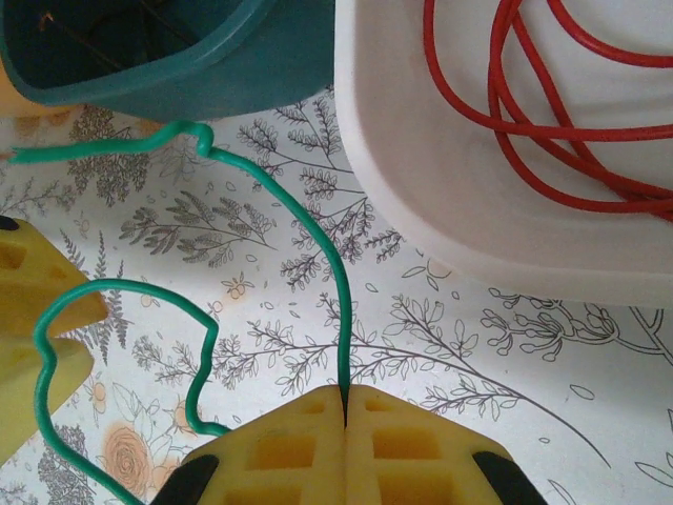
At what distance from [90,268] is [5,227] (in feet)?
0.40

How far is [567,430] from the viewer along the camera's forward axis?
0.13 meters

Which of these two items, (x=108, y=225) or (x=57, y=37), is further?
(x=108, y=225)

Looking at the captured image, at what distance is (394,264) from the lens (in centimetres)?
15.6

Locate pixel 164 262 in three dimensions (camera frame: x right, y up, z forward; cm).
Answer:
(-9.2, -0.5, 21.5)

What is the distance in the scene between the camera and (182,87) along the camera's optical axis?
0.461ft

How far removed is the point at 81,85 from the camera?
143 mm

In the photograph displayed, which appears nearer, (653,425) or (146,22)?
(653,425)

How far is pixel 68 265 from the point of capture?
0.434 feet

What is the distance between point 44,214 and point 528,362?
0.991 ft

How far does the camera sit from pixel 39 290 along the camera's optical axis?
12.1 cm

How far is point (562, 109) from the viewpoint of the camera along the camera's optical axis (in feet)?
0.41

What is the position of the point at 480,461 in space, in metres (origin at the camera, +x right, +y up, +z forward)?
(0.021, -0.031, 0.061)

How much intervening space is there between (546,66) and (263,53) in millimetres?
90

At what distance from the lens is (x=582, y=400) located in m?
0.12

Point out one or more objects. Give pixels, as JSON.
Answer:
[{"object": "green cable", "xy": [343, 337]}]

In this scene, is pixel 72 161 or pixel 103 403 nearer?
pixel 103 403

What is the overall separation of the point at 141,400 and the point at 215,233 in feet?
0.33
